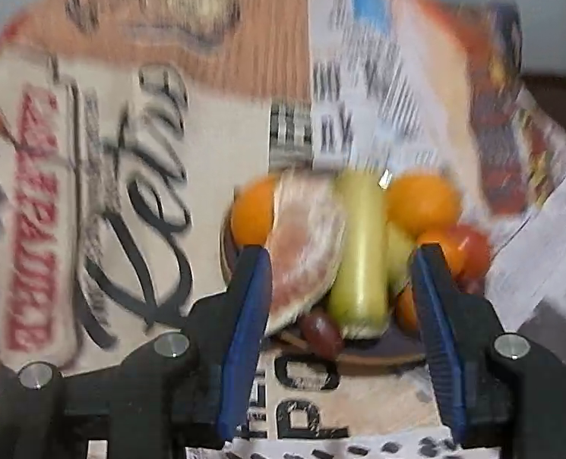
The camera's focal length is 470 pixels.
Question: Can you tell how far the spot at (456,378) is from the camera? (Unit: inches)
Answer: 2.9 in

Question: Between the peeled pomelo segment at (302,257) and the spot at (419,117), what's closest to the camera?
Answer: The peeled pomelo segment at (302,257)

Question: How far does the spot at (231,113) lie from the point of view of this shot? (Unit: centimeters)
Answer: 44.4 cm

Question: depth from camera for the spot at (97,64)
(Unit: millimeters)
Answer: 428 mm

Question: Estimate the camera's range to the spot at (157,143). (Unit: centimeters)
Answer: 38.0 cm

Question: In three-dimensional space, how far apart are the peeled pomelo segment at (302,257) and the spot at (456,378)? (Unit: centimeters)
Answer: 19.3 cm

